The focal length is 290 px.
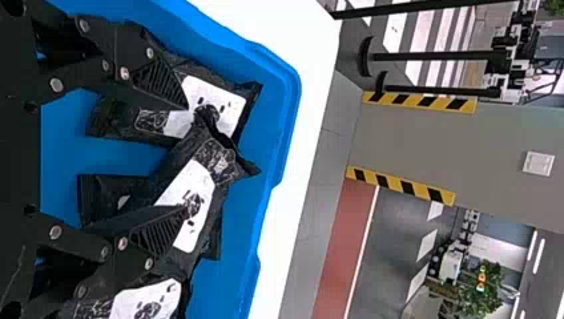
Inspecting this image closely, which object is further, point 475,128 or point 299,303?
point 299,303

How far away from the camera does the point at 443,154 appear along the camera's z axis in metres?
1.959

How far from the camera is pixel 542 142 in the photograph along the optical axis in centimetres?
166.3

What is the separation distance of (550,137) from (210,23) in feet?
7.033

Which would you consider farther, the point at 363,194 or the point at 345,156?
the point at 363,194

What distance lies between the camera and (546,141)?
5.422 feet

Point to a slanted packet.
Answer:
[185,200]

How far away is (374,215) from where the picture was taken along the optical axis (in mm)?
3256

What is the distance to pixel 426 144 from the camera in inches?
79.96

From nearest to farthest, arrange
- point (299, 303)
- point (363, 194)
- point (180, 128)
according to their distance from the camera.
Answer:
point (180, 128) → point (299, 303) → point (363, 194)

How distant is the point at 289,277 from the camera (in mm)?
2003

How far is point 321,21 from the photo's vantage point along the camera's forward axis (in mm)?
428

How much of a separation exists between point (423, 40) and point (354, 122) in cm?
184.0

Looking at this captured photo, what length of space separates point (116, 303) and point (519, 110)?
7.312 ft

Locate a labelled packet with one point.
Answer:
(220, 105)

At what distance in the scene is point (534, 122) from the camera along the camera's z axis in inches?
66.74

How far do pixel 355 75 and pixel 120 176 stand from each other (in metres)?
2.196

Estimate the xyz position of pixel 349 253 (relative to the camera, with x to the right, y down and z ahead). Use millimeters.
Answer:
(684, 974, 2943)

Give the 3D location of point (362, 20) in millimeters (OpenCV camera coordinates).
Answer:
(595, -1026, 2126)
